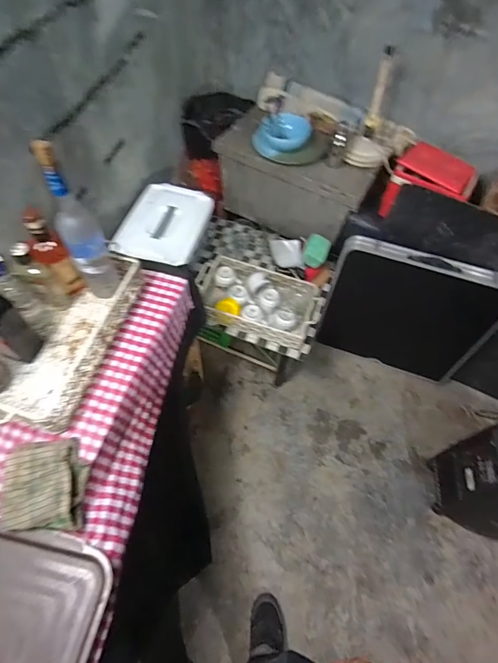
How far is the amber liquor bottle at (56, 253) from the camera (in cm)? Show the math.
Endpoints: (23, 213), (82, 290)
Physical span ≈ 21.0 cm
Span in the image = √((82 - 23)² + (290 - 213)²) = 97 px
Focal length ≈ 360 px
Distance = focal length × physical span / span in the image = 360 × 21.0 / 97 = 77.9 cm
